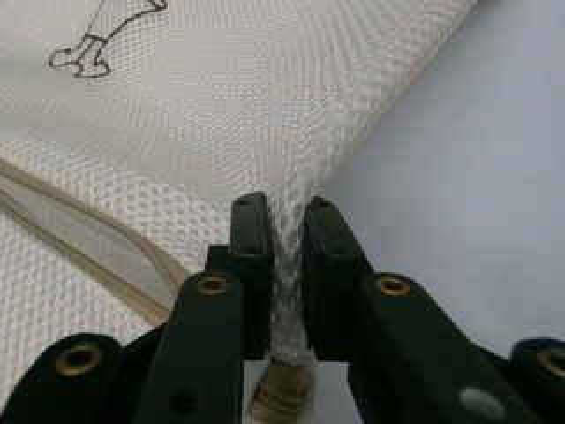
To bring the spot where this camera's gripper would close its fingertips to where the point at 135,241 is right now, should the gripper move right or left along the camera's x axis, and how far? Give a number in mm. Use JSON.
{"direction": "left", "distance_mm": 51}

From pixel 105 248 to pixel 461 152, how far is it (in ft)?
0.484

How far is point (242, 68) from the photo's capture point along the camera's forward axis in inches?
7.58

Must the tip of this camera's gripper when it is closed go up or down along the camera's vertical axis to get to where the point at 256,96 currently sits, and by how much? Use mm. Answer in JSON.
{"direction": "up", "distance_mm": 62}

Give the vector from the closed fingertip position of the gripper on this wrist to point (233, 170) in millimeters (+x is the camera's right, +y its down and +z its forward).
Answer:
(-19, -24, 50)

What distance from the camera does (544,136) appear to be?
0.536ft

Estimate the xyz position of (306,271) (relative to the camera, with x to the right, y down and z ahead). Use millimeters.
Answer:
(5, 13, 88)

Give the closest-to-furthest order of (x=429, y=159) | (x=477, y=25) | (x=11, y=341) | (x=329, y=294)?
(x=329, y=294) < (x=11, y=341) < (x=429, y=159) < (x=477, y=25)

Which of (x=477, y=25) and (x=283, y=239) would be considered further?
(x=477, y=25)

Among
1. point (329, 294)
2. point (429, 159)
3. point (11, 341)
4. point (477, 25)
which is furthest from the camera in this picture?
point (477, 25)

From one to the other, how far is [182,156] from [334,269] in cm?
11.4

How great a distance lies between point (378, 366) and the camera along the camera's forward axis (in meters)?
0.063

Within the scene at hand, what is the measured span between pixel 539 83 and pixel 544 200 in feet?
0.197

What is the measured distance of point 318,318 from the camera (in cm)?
7.8

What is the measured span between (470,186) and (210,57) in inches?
5.46

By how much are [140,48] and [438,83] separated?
15.6cm

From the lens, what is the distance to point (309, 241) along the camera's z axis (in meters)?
0.087

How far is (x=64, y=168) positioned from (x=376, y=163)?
131 mm

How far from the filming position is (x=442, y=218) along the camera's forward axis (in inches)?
5.89

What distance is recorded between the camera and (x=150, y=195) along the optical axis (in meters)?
0.133

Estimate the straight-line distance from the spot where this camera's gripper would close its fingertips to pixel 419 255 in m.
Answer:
0.060

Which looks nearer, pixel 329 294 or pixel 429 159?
pixel 329 294

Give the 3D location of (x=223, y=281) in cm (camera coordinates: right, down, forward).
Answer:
(-1.1, 1.3, 7.2)

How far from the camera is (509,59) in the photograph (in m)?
0.185

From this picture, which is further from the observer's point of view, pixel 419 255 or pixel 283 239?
pixel 419 255

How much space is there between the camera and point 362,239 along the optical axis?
148mm

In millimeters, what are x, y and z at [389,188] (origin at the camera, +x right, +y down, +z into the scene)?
(42, -10, 158)
